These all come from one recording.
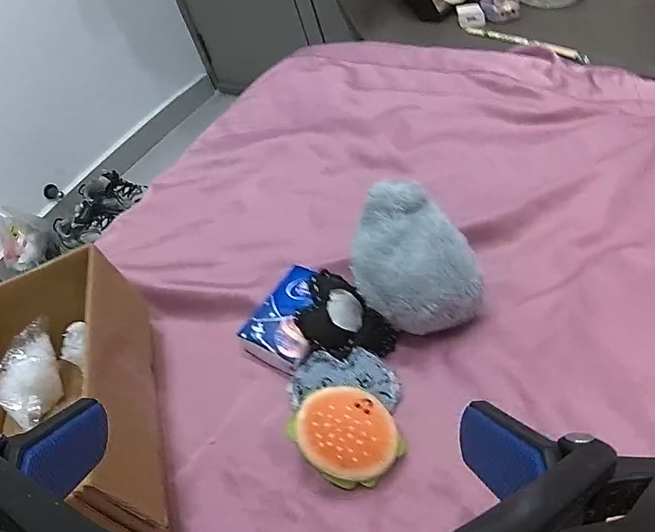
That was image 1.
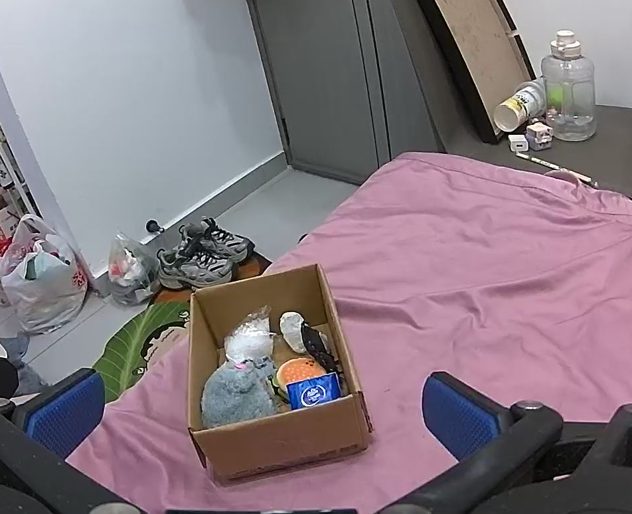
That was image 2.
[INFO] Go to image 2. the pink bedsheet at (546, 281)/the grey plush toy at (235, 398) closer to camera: The grey plush toy.
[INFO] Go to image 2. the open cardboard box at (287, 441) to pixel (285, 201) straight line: 1.461m.
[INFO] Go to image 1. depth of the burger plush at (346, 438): 0.286m.
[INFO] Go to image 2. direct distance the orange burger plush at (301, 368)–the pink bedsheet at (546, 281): 0.327m.
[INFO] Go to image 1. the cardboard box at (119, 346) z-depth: 0.345m.
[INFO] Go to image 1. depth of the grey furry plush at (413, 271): 0.321m.
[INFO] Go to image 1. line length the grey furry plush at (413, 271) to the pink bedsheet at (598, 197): 0.176m.
